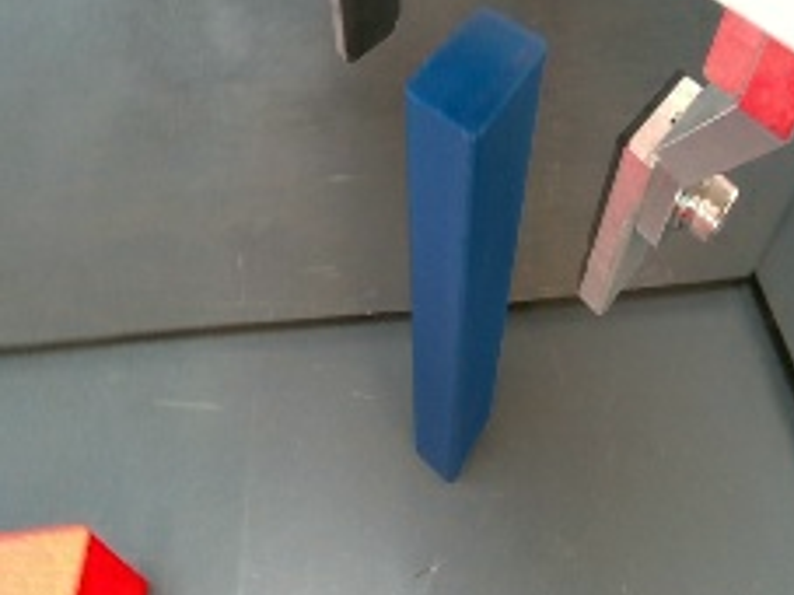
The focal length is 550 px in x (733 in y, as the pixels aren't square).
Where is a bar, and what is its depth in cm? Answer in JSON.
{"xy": [466, 253], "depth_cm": 14.2}
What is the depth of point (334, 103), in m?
0.25
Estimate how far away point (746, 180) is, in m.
0.27
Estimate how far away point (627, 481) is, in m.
0.24
